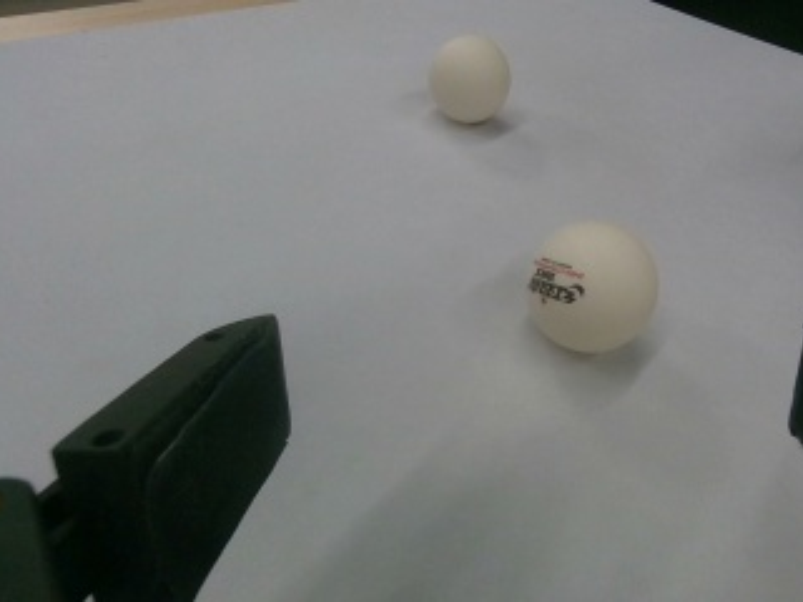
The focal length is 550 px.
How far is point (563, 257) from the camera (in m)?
0.154
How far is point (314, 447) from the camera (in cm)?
14.2
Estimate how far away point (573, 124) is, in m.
0.288
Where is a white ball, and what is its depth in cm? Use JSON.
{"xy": [593, 282], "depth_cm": 15.0}
